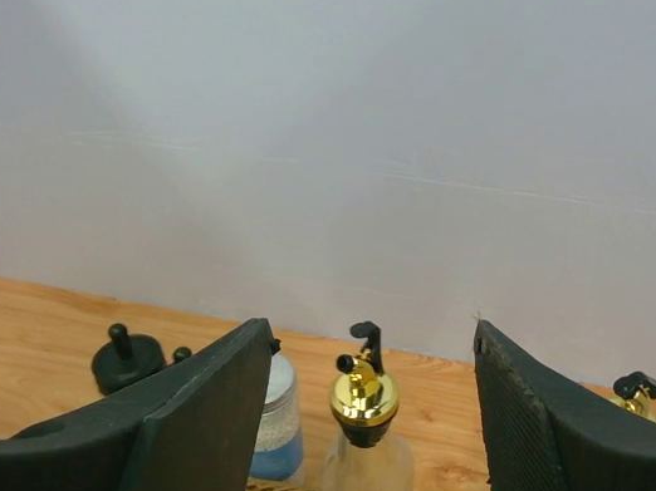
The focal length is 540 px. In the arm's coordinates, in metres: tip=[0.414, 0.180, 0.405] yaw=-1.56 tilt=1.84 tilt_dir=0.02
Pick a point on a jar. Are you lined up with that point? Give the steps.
Jar: at (277, 466)
Going straight down, the gripper lands: below the picture
Offset right in the picture ≈ -0.073 m
Offset up in the picture ≈ 0.168 m
Picture right, in the arm's axes = (cos(yaw), sin(yaw)) = (cos(-1.56), sin(-1.56)) = (0.011, -1.000)
Picture up, in the arm's axes = (-sin(yaw), cos(yaw)) = (1.000, 0.011)
Move = offset right * picture right + offset up * picture up = -0.073 * (0.011, -1.000) + 0.168 * (1.000, 0.011) = (0.167, 0.075) m
New position = tip + move = (0.414, 0.180) + (0.167, 0.075) = (0.581, 0.255) m
Length of the move = sqrt(0.167^2 + 0.075^2) = 0.183 m
Lined up (within 0.02 m)? 0.183 >= 0.02, so no
